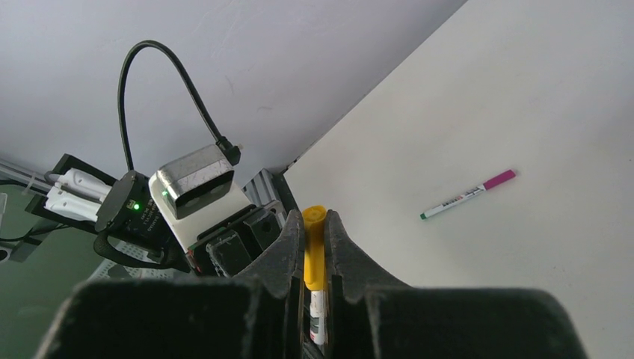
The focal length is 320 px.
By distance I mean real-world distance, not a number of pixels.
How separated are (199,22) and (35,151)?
0.422 meters

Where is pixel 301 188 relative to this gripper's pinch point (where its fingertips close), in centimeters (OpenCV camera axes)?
(-3.8, 0.1, 56.1)

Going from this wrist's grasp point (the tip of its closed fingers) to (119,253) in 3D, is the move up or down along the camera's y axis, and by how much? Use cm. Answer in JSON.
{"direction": "down", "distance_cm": 4.6}

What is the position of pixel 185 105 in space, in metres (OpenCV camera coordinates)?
(-0.282, -0.155, 0.674)

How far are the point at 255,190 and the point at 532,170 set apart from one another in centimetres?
58.6

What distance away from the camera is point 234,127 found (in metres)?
0.739

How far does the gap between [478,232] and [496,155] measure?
0.121 m

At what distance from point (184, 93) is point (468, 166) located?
0.554 meters

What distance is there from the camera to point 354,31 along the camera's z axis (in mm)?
683

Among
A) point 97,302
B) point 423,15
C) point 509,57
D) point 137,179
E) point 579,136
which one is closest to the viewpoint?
point 97,302

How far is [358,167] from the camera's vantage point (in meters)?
0.633

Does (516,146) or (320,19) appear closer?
(516,146)

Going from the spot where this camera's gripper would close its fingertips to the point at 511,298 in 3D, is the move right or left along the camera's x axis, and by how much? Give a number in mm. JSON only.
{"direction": "right", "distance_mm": 22}

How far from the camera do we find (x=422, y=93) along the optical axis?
0.619m

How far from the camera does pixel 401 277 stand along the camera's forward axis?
0.475 meters

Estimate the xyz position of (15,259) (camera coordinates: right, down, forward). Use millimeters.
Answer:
(-692, 180, 726)

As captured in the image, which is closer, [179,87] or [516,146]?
[516,146]

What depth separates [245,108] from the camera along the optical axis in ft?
2.356

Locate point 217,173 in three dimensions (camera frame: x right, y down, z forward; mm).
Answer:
(-65, -4, 206)

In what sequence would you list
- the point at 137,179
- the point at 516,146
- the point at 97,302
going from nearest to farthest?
the point at 97,302, the point at 137,179, the point at 516,146

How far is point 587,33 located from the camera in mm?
474

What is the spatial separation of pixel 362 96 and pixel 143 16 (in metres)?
0.481

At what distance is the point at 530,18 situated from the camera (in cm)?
54.6

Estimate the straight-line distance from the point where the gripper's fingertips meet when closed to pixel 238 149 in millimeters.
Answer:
97

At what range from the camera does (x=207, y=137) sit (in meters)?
0.732

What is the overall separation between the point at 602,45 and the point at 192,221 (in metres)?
0.582

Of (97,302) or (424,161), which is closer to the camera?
(97,302)
